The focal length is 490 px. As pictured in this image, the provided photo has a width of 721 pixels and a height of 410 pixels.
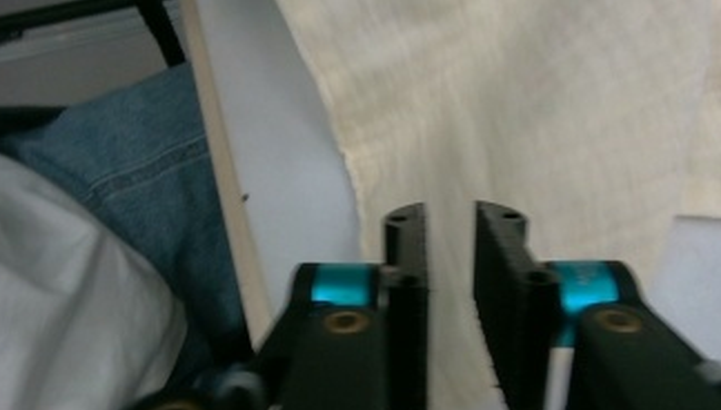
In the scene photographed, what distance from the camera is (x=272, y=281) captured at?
17.2cm

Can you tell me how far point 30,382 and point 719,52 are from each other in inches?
12.66

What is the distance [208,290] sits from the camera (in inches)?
11.75

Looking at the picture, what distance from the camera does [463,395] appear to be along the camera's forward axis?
14.1 centimetres

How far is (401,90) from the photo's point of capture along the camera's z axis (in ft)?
0.66

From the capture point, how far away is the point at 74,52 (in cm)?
130.5

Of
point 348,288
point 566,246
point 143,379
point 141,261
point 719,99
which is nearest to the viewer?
point 348,288

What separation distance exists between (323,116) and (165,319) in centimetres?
14.3

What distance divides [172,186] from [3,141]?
0.12 m

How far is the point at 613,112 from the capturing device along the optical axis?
17.8 cm

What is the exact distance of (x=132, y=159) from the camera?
311 mm

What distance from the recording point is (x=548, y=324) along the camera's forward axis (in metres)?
0.07

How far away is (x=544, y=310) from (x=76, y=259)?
9.61 inches

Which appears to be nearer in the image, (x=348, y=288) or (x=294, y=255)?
(x=348, y=288)

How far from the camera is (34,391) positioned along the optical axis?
0.698 feet

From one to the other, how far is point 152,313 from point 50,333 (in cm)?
4.7

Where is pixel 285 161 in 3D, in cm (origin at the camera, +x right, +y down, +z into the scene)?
(-2.9, -1.7, 19.9)

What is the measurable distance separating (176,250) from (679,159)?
0.865 feet

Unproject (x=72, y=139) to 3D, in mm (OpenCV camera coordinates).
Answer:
(-182, -41, 323)

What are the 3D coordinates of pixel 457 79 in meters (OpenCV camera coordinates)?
(0.041, -0.052, 0.201)

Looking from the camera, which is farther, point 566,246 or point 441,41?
point 441,41

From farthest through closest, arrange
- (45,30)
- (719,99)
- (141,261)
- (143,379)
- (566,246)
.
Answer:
(45,30) → (141,261) → (143,379) → (719,99) → (566,246)

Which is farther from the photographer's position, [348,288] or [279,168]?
[279,168]
